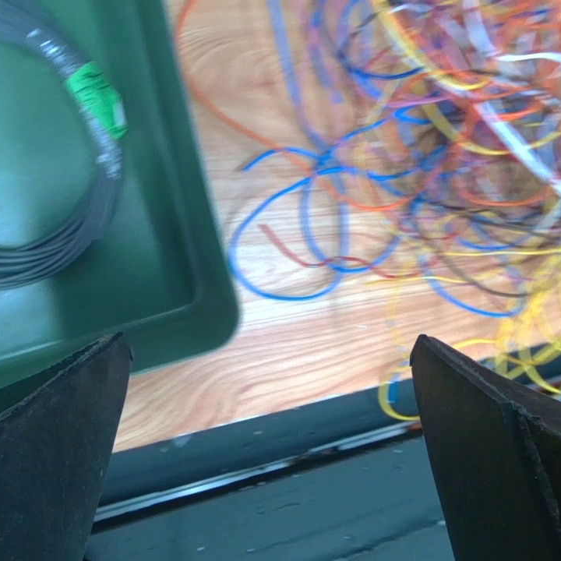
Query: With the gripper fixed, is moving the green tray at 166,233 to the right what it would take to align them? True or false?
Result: true
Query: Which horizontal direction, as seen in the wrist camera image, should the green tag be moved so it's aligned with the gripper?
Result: right
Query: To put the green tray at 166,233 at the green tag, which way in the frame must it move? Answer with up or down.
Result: up
